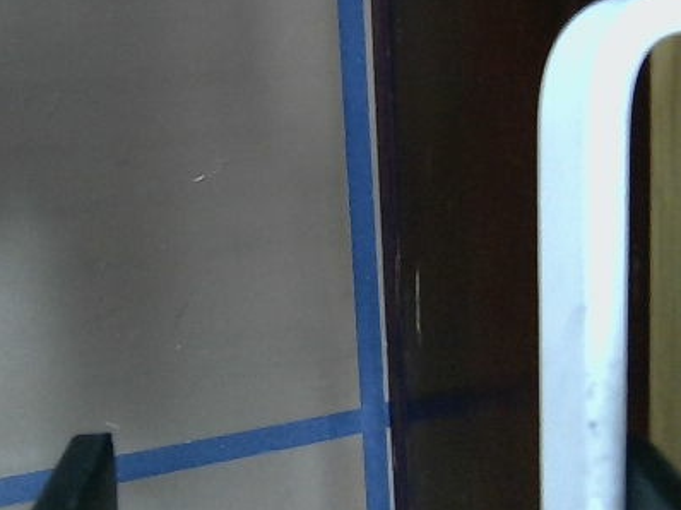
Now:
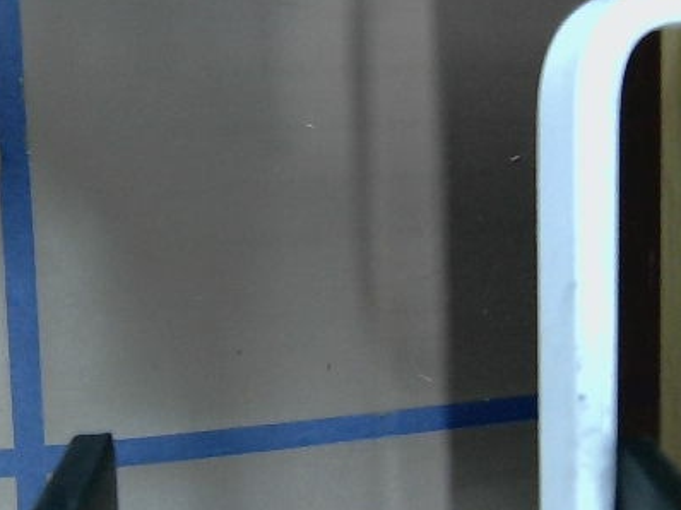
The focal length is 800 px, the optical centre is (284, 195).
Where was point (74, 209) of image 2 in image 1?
out of view
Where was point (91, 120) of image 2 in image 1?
out of view
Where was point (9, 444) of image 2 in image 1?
out of view
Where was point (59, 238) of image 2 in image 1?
out of view
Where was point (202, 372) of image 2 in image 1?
out of view
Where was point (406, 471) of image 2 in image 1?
out of view
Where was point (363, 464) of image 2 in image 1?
out of view
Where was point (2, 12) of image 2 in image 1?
out of view
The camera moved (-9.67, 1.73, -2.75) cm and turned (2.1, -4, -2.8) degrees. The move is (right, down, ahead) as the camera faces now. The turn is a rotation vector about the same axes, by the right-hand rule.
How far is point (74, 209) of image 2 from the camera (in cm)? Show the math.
Same point in image 1: out of view, so can't triangulate
Estimated depth ≈ 27.3 cm
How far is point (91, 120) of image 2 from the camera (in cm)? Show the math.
Same point in image 1: out of view, so can't triangulate
Estimated depth ≈ 27.1 cm
